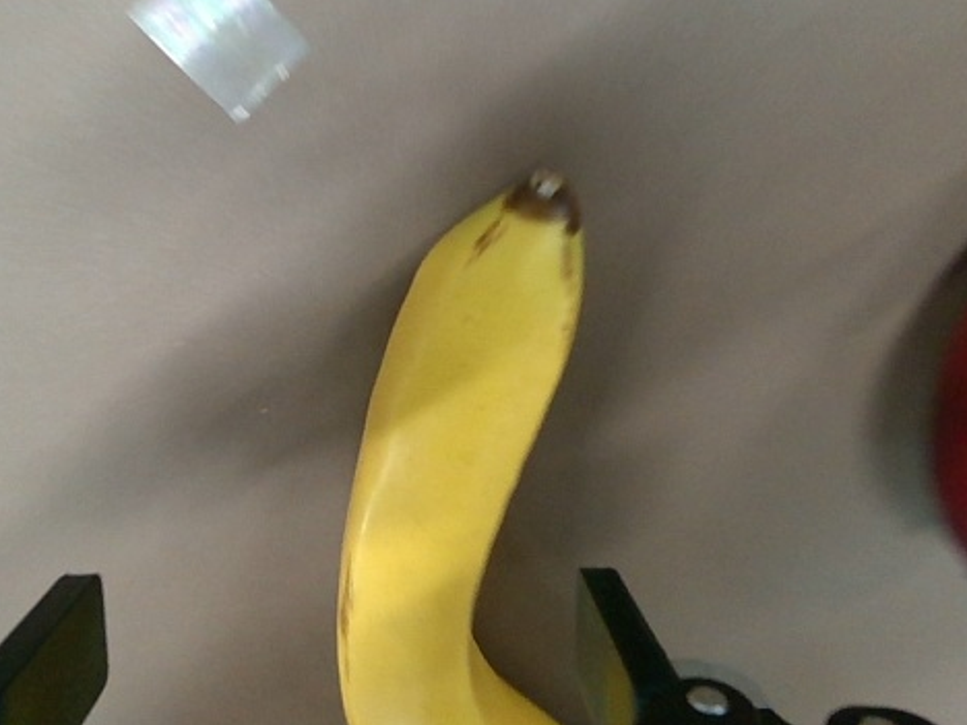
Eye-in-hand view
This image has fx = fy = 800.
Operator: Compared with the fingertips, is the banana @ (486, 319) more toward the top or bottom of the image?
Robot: Top.
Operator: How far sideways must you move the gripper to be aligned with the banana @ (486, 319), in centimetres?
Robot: 2.9cm to the right.
